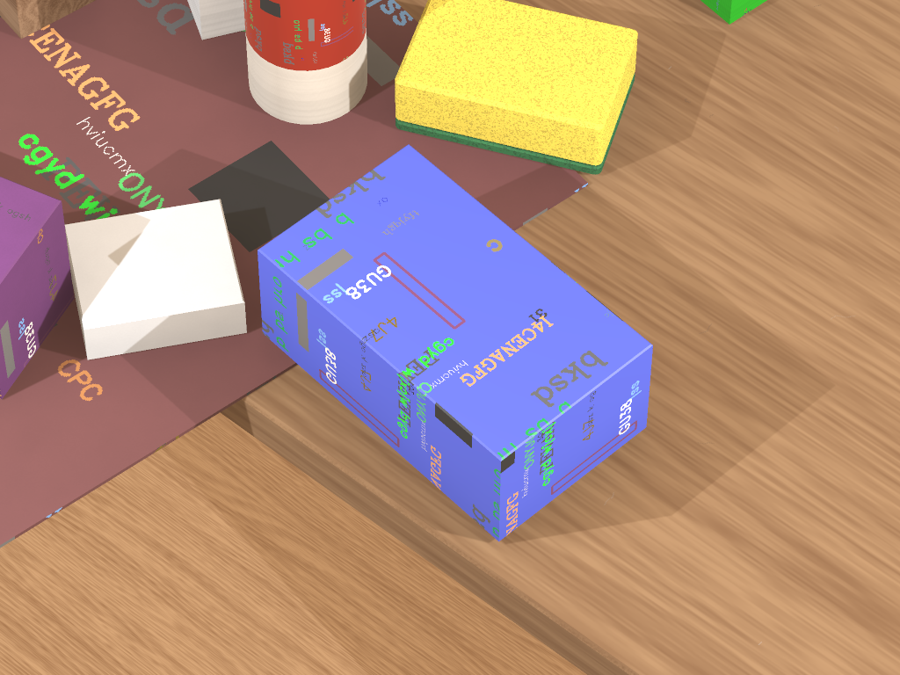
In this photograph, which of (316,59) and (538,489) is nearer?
(538,489)

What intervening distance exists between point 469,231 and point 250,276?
12.6 centimetres

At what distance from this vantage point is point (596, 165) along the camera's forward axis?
173.8 cm

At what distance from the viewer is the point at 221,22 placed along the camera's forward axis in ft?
5.87

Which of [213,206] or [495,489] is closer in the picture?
[495,489]

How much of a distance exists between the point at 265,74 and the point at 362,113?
56mm

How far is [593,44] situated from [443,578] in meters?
0.78

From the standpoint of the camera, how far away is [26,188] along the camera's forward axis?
1638 millimetres

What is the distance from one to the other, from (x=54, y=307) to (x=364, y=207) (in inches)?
6.20

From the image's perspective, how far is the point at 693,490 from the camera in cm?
162.9

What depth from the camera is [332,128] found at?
176.0 centimetres

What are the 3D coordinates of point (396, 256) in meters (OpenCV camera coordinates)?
(-0.025, -0.038, 1.627)

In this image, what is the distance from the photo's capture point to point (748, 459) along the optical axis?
1.64m

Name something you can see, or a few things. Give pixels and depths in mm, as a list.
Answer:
- sponge [517,81]: 1730 mm

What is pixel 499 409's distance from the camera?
1.57 meters

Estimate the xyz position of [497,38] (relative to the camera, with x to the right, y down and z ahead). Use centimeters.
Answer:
(2.3, -14.8, 174.8)

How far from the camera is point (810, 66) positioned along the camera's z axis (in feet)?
5.87
